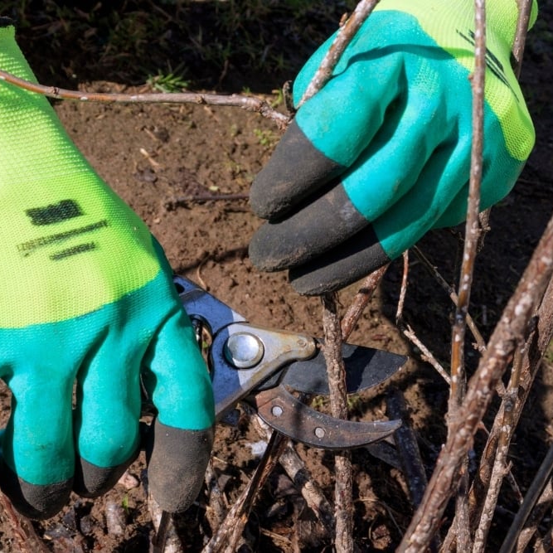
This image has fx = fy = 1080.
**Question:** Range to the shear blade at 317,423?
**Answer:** ~41.6 centimeters

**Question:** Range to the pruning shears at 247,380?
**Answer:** ~41.9 centimeters

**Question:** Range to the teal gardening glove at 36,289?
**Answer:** ~39.2 centimeters

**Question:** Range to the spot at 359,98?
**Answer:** ~35.6 centimeters

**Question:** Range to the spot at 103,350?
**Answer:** ~39.3 centimeters

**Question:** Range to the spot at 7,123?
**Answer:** ~42.9 centimeters

